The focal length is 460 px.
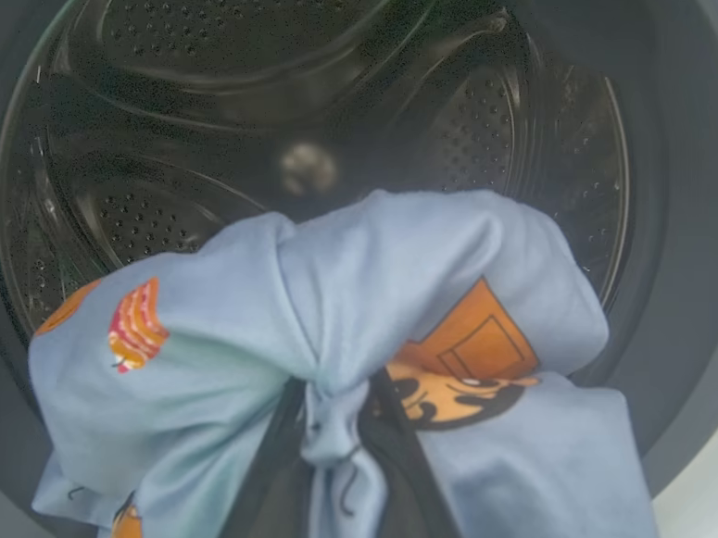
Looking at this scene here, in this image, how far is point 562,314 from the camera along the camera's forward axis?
0.108m

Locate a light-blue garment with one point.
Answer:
(354, 276)

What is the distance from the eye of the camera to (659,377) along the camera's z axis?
0.601 feet

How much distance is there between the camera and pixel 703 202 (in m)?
0.152

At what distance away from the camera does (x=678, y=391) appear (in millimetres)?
177

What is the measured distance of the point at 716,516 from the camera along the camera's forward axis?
0.211 meters

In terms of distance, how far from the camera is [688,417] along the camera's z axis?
17.8cm
